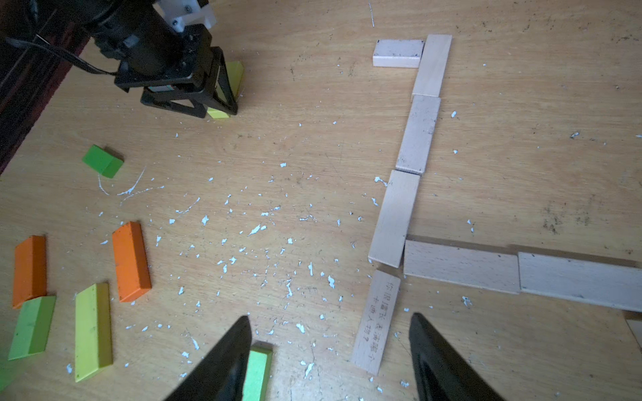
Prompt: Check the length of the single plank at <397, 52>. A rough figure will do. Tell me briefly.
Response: 6 centimeters.

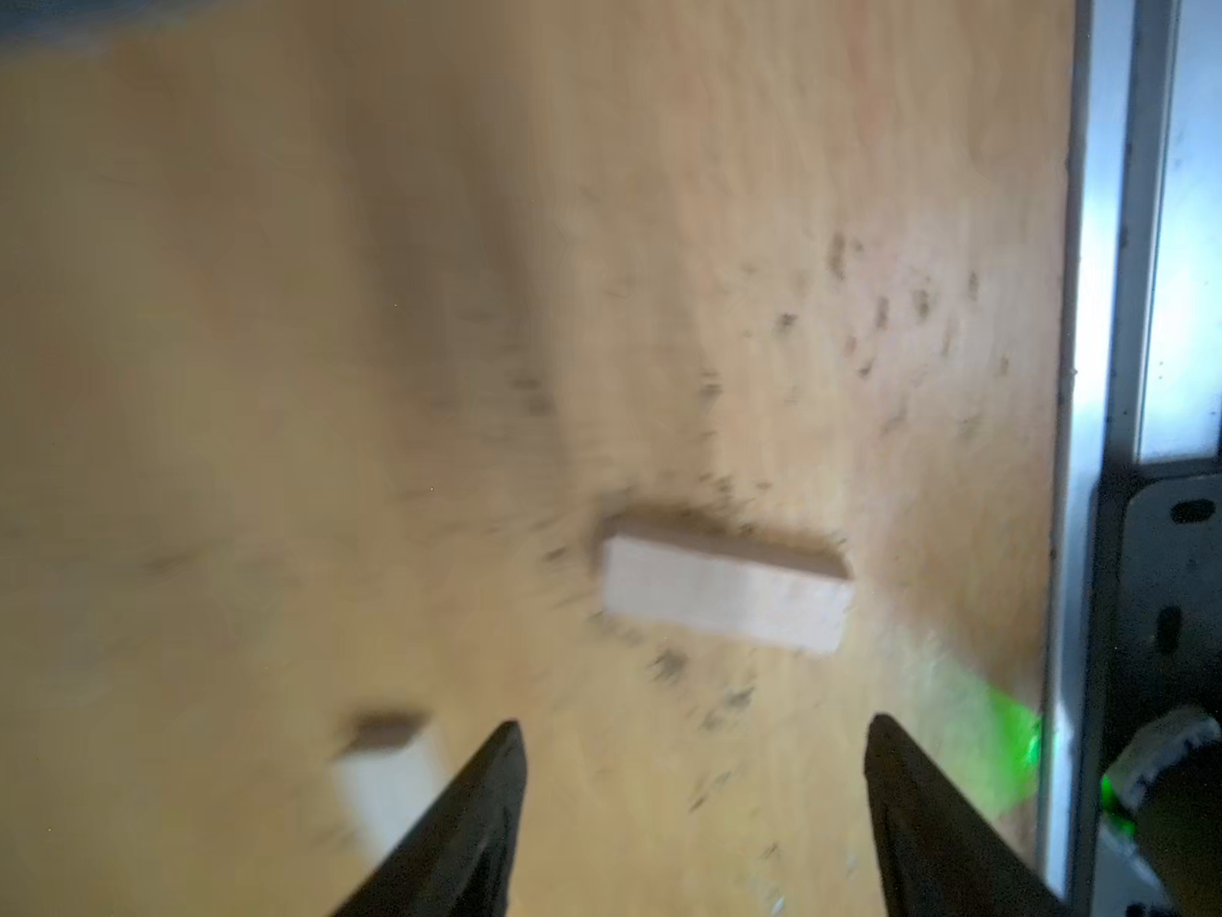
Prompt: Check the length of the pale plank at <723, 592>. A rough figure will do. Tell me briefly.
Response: 7 centimeters.

